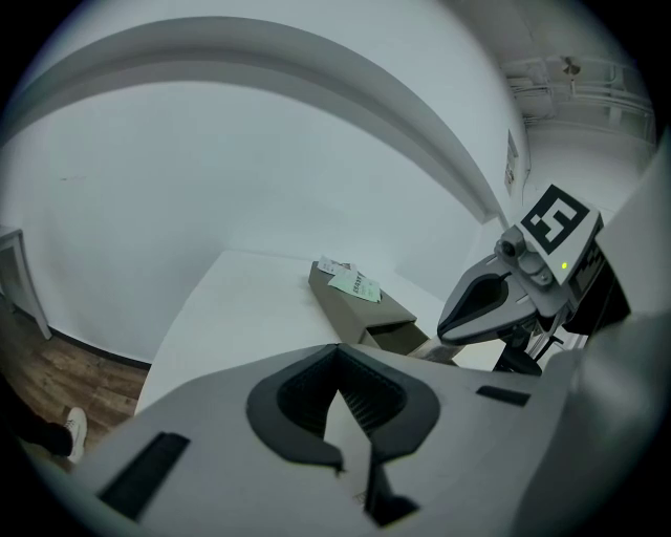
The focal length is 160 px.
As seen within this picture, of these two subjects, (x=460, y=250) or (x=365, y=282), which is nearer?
(x=365, y=282)

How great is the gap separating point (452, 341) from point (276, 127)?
67.2 cm

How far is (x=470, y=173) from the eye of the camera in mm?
718

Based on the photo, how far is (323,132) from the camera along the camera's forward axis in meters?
0.455

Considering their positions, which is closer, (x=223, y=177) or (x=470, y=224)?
(x=223, y=177)

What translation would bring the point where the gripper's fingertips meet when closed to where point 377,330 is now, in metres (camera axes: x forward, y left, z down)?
(0.168, -0.071, 0.064)

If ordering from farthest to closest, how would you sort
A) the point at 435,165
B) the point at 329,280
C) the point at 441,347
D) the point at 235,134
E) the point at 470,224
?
the point at 470,224, the point at 435,165, the point at 235,134, the point at 329,280, the point at 441,347

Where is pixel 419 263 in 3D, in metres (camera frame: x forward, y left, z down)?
(0.913, -0.522, -0.028)

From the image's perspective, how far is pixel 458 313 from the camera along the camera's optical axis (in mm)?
152

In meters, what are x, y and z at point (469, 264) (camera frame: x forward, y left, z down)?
(1.259, -1.282, -0.033)

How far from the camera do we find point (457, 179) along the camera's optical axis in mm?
794

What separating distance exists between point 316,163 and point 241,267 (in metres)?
0.424

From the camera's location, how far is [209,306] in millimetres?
228

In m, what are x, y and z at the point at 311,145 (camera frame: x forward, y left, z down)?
(0.461, 0.081, -0.423)

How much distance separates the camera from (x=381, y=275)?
70.4 centimetres

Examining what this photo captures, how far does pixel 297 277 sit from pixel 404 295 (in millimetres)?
376

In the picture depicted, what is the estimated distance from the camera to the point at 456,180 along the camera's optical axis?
794mm

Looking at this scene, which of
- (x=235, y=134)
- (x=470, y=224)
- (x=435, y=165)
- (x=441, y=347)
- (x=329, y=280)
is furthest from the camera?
(x=470, y=224)

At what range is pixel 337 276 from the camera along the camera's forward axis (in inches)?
12.34

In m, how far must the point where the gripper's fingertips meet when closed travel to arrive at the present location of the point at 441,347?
0.121

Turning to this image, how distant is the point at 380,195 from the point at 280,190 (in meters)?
0.407

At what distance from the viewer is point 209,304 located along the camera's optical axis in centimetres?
23.2

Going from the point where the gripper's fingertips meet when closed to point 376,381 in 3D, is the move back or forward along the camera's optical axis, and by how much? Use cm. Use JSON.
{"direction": "back", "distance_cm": 4.4}

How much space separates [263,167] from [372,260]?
0.594 metres

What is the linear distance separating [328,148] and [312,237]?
334 millimetres

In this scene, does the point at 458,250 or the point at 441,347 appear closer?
the point at 441,347

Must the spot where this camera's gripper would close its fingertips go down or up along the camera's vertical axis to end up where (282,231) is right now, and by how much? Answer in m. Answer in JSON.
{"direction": "up", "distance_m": 0.185}
